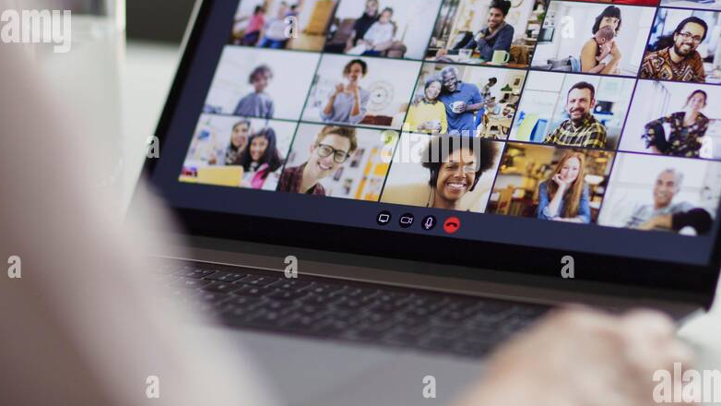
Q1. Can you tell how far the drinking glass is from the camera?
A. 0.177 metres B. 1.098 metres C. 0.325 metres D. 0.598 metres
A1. B

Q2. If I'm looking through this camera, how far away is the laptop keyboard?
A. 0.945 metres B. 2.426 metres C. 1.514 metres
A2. A

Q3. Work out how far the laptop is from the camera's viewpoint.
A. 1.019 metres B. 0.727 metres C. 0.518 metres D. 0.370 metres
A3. A

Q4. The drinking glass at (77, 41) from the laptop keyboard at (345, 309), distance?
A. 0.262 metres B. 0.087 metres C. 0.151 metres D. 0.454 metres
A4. A

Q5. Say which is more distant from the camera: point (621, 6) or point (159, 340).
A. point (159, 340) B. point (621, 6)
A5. B

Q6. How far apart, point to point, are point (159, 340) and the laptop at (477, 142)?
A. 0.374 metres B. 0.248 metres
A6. A

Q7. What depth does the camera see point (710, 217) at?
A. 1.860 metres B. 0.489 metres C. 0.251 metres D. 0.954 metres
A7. D

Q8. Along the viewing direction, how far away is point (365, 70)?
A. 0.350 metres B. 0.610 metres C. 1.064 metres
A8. C

